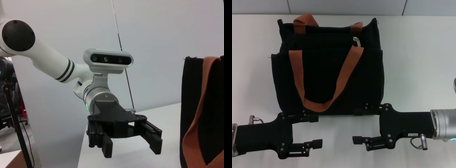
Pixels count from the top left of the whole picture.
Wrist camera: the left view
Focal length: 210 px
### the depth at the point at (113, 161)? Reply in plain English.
The scene depth at the point at (113, 161) is 51.1 centimetres.

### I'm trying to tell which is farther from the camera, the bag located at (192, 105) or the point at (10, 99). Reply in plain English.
For the bag located at (192, 105) versus the point at (10, 99), the deeper object is the point at (10, 99).

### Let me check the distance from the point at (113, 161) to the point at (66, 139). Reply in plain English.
The estimated distance from the point at (66, 139) to the point at (113, 161) is 37.8 centimetres.

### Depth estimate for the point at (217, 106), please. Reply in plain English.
The scene depth at the point at (217, 106) is 28.5 centimetres.

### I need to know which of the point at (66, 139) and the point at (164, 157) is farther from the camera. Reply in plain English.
Between the point at (164, 157) and the point at (66, 139), the one that lies farther from the camera is the point at (66, 139).

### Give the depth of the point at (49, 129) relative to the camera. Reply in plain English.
The camera is separated from the point at (49, 129) by 82.9 centimetres.

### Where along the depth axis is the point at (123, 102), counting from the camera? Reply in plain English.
By my estimate, the point at (123, 102) is 83.0 centimetres from the camera.

